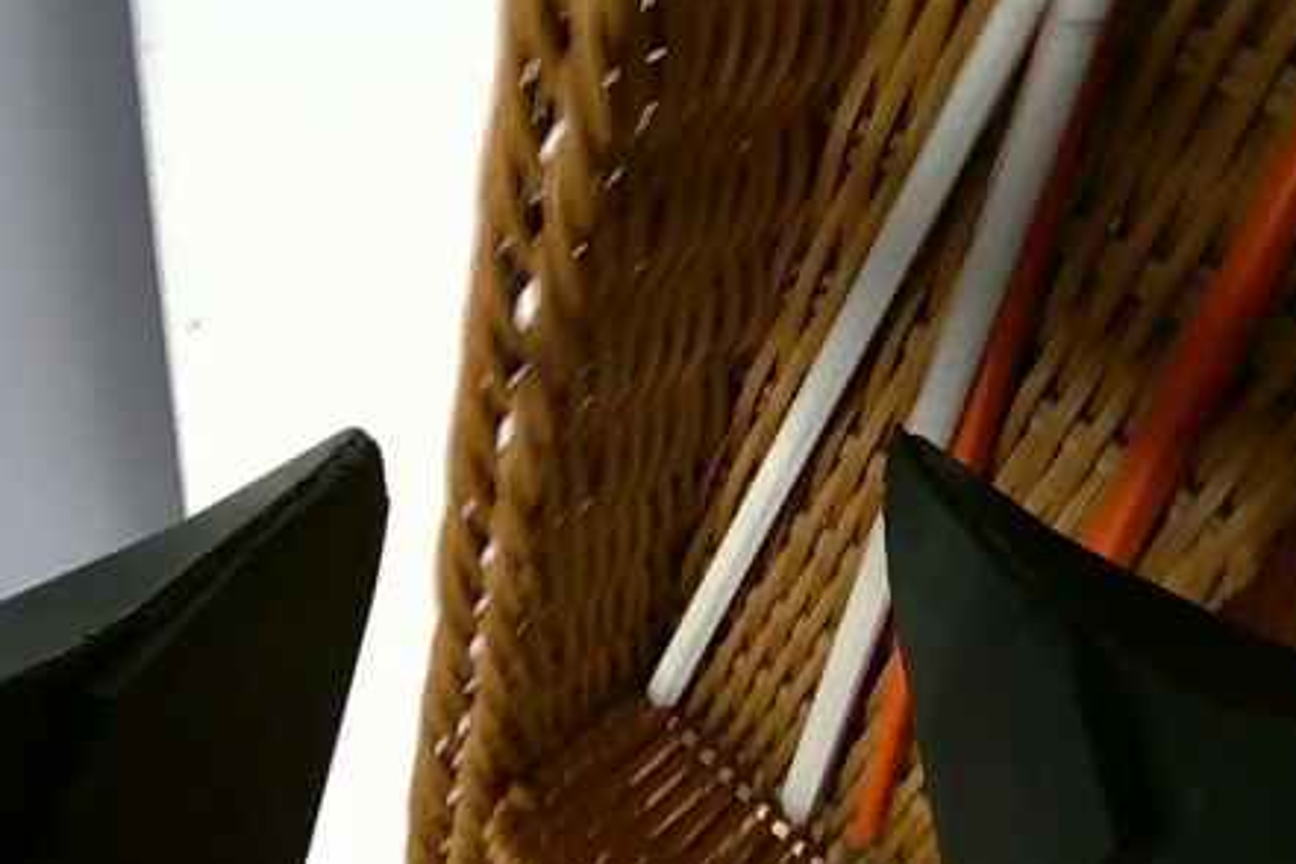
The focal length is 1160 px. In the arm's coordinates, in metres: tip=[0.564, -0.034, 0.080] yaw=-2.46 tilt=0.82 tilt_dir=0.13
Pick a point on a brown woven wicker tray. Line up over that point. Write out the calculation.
Brown woven wicker tray: pixel (624, 54)
Where the gripper would land: (867, 325)
Gap right in the picture ≈ -0.007 m
Gap up in the picture ≈ 0.050 m
Picture right, in the arm's axes = (cos(yaw), sin(yaw)) = (cos(-2.46), sin(-2.46)) = (-0.777, -0.630)
Picture up, in the arm's axes = (-sin(yaw), cos(yaw)) = (0.630, -0.777)
Move = gap right × picture right + gap up × picture up = -0.007 × (-0.777, -0.630) + 0.050 × (0.630, -0.777) = (0.037, -0.034) m
Target = tip + move = (0.564, -0.034) + (0.037, -0.034) = (0.601, -0.068) m
Distance to move = √(0.037² + (-0.034)²) = 0.050 m
Lined up already (within 0.02 m)? 0.050 ≥ 0.02, so no
